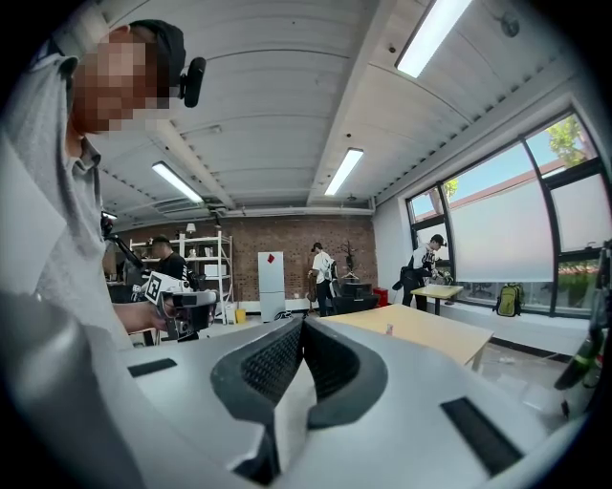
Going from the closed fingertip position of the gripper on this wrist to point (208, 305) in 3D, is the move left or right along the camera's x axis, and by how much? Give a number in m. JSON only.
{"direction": "left", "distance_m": 0.207}

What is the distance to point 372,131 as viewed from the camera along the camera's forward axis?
1.484 m

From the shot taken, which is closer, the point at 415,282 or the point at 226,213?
the point at 415,282

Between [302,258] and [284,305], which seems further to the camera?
[302,258]

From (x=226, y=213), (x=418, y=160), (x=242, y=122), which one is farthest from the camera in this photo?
(x=226, y=213)

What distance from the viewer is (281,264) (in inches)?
116.96

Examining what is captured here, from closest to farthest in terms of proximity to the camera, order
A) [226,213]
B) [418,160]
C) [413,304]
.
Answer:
[418,160] → [413,304] → [226,213]

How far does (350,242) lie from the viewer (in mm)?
3849

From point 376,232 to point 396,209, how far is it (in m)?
0.982

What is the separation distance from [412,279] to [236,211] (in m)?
3.850

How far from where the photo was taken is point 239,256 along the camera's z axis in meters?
3.453

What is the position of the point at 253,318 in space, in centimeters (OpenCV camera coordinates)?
(-118.6, 163.1, 305.7)

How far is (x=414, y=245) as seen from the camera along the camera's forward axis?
2.812 meters

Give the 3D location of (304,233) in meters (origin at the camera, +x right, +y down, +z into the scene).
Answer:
(-0.016, -0.380, 3.724)

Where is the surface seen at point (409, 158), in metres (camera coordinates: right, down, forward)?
(1.779, -1.538, 1.909)

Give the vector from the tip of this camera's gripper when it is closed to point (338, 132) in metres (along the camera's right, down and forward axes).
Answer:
(0.377, -1.361, 1.245)

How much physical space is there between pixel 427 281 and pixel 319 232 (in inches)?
112.09

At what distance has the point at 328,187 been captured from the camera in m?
2.366

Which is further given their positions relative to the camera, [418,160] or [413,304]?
[413,304]

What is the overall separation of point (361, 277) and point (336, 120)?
356.0 centimetres

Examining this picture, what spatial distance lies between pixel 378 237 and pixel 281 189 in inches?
112.17

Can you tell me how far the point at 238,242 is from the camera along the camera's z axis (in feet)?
11.429

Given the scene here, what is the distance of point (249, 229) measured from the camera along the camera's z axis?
11.645ft

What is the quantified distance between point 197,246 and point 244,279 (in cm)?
147.9

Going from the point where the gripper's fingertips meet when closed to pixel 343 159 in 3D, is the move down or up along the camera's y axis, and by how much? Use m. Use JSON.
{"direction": "up", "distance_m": 1.181}

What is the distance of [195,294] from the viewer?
0.253 m

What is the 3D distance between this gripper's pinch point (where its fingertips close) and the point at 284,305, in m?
3.045
